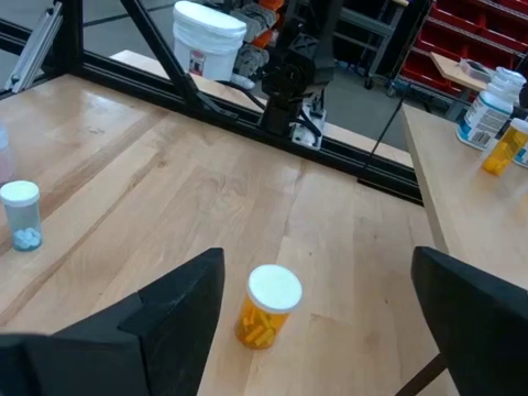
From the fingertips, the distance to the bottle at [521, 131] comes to 37.0 cm.
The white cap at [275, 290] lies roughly 18.3 cm from the fingertips.
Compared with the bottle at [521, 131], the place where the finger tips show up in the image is lower.
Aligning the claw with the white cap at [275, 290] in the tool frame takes 1.7 cm left and 11.1 cm down.
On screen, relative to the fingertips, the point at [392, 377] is lower.
